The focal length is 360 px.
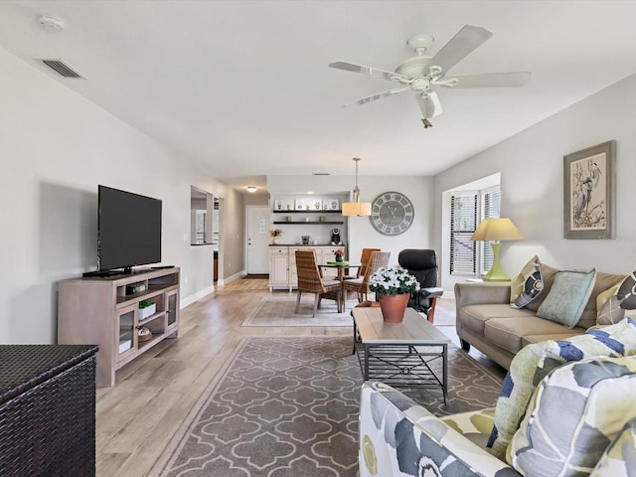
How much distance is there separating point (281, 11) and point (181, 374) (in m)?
2.69

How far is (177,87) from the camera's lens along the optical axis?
2.95 m

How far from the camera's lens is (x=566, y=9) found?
6.29 ft

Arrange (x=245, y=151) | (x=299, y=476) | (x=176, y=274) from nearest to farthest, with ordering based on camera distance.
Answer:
(x=299, y=476) < (x=176, y=274) < (x=245, y=151)

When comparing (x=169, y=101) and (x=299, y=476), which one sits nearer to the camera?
(x=299, y=476)

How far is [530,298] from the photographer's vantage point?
314 cm

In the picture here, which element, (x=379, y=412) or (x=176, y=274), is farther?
(x=176, y=274)

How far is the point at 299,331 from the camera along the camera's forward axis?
4.24m

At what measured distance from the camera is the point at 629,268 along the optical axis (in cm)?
279

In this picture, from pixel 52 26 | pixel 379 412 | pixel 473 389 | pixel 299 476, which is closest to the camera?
pixel 379 412

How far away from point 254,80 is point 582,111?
9.60 feet

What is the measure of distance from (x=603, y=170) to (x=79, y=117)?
4506 mm

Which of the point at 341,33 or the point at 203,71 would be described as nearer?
the point at 341,33

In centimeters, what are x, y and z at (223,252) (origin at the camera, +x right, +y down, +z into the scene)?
(-214, 32, 807)

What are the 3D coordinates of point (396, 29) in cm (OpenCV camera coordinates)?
(46, -124, 212)

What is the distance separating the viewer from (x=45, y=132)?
9.05 feet

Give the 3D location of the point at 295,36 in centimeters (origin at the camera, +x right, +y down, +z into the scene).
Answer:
(-14, -124, 219)

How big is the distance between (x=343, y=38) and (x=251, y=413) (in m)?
2.42

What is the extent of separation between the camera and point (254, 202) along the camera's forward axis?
1016 cm

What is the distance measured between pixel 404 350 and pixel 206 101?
9.89ft

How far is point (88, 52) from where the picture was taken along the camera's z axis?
7.86ft

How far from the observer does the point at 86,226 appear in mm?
3281

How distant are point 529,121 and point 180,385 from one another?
4.22 metres
